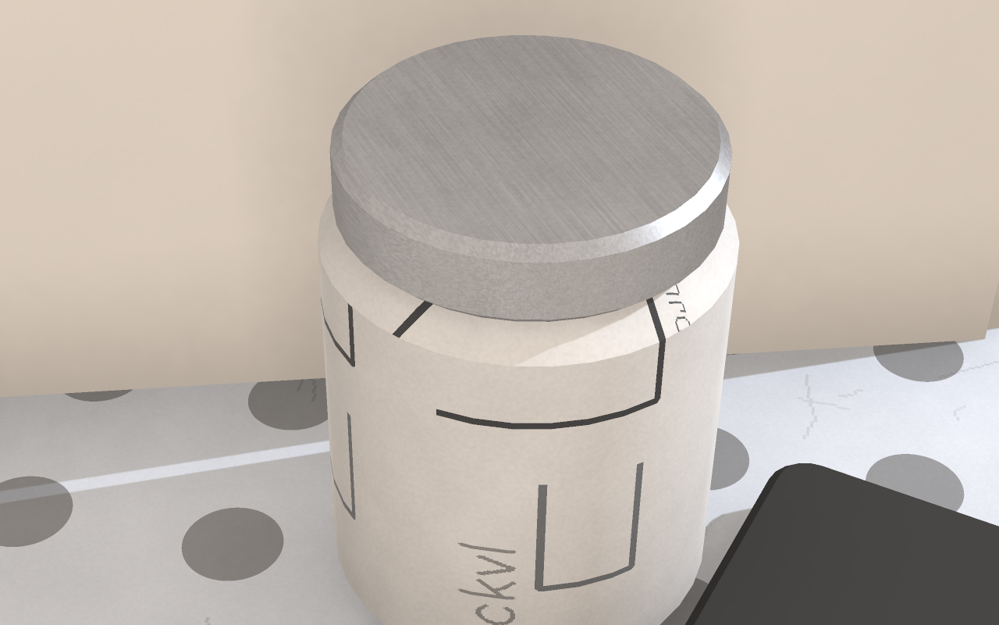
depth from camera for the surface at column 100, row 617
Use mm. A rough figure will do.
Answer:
344 mm
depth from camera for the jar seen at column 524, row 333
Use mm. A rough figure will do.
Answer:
285 mm
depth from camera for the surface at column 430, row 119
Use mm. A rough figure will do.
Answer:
301 mm
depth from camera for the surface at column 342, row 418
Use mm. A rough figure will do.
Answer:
317 mm
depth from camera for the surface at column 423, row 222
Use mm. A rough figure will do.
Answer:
279 mm
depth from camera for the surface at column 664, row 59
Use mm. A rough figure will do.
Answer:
357 mm
